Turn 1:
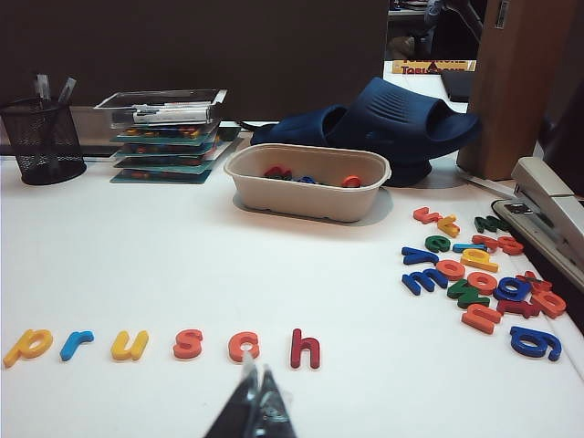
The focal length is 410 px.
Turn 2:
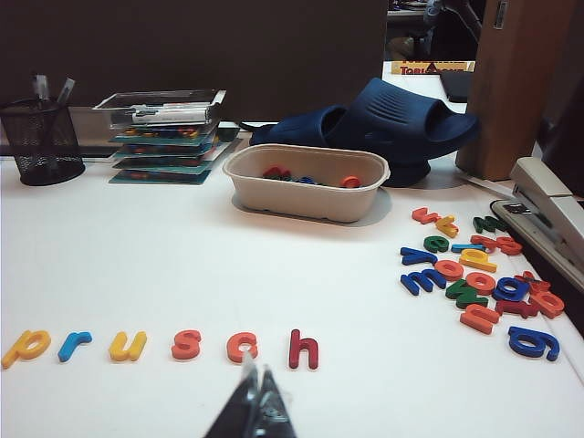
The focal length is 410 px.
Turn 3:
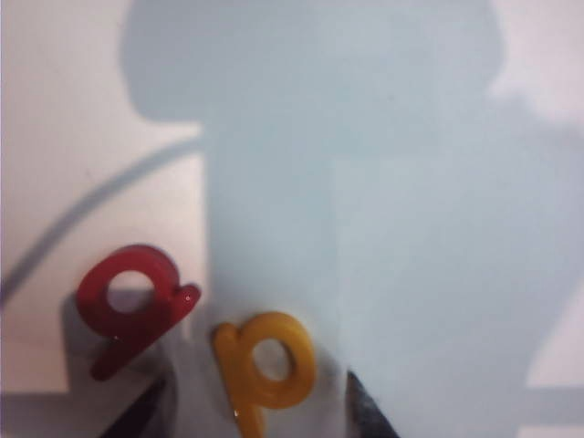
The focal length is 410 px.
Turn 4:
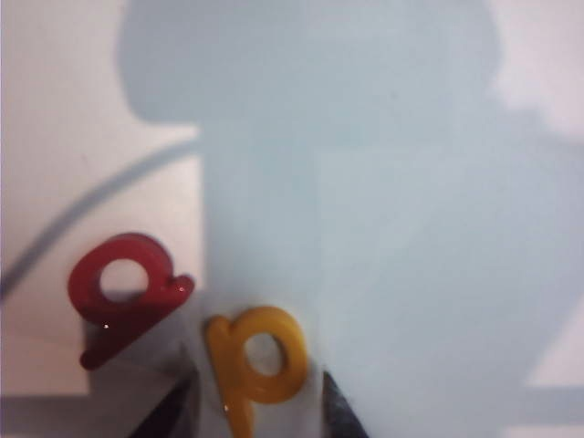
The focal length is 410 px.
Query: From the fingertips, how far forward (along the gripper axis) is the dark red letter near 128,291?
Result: 1.3 cm
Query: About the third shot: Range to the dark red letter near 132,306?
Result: 10.0 cm
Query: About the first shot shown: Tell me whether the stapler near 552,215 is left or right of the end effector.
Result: Right
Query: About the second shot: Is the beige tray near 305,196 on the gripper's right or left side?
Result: Right
